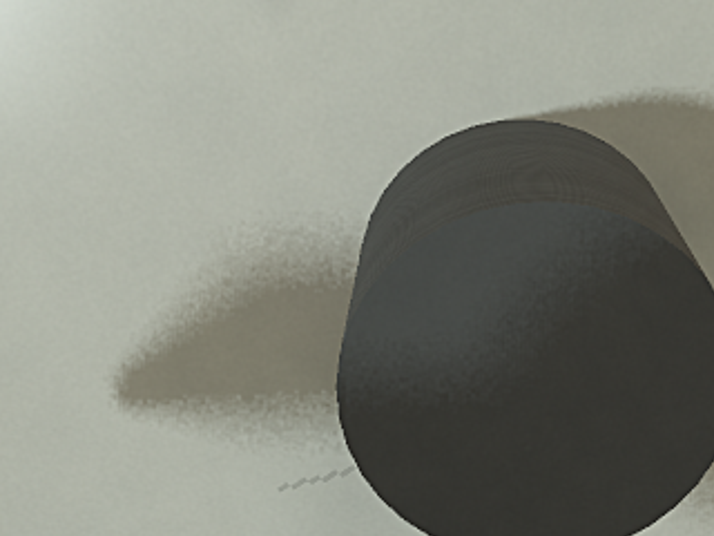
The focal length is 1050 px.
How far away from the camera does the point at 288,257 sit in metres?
0.13

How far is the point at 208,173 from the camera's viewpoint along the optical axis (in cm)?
12.5

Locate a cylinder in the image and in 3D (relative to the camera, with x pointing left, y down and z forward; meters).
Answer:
[532,347], at (-0.016, 0.007, 0.098)

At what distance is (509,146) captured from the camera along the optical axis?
4.31 inches

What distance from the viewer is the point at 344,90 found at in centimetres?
12.0

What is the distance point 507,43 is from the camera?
4.57 inches
